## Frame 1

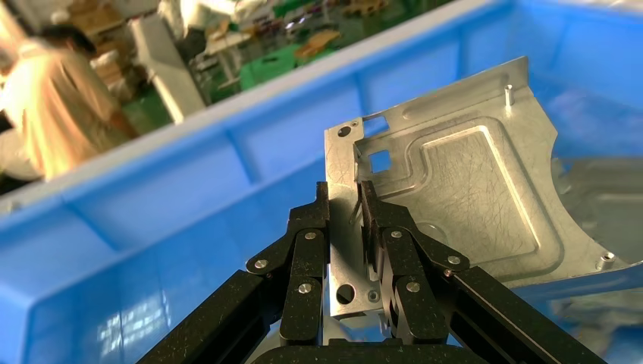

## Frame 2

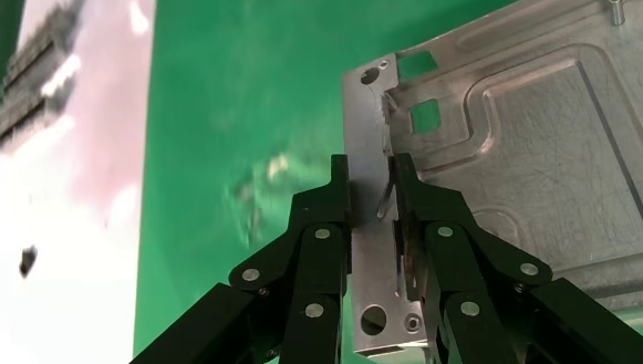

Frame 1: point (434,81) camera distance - 357 mm.
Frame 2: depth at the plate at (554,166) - 168 mm.
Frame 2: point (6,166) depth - 646 mm.
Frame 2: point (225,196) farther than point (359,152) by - 94 mm.
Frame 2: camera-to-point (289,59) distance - 263 mm.
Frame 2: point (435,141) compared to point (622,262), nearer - Point (622,262).
